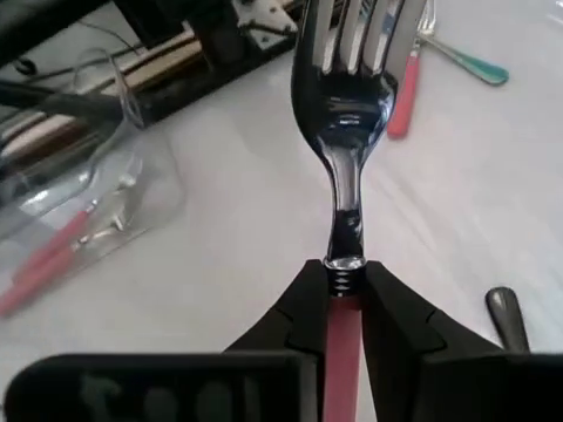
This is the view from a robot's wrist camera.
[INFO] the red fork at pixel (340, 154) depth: 4 inches.
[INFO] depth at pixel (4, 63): 26 inches.
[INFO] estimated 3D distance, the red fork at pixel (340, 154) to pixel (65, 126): 20 inches.
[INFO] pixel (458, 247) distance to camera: 11 inches.
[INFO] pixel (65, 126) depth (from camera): 20 inches.
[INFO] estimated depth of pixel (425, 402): 2 inches.
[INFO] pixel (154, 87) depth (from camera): 20 inches.
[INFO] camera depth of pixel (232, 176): 15 inches.
